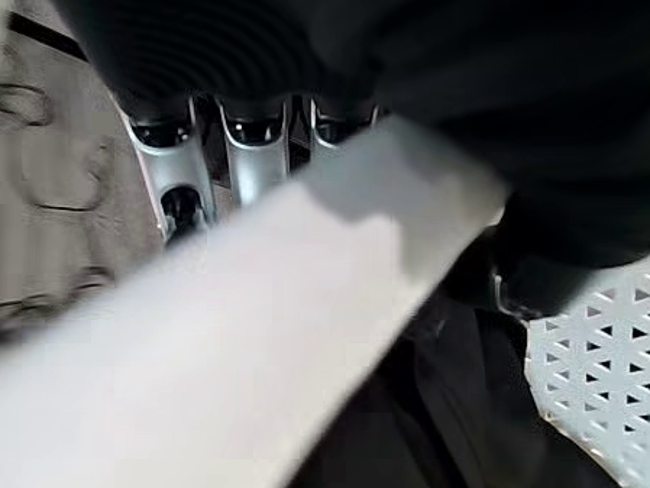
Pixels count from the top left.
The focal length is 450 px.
Find the real distance, not the image one, between the point at x=349, y=219 and the point at x=154, y=91. (Unit: millimeters) A rough figure will do. It comes to 40 millimeters.
Work out how far the point at x=149, y=277 is from the camera's viewpoint. (Unit: millimeters) A rough figure will do. It's roughly 64 millimeters from the lens.
Please tell me whether the point at x=47, y=246 or the point at x=154, y=91 is farther from the camera. The point at x=47, y=246 sits farther back.
Tell me how far into the scene the point at x=64, y=126 sits, measured from the camera. (Unit: millimeters) A rough figure will do. Approximately 1032 millimeters.
I'd like the distance from the camera to the point at x=31, y=99. (Unit: millimeters) A rough figure will do. Somewhere near 1028 millimeters.
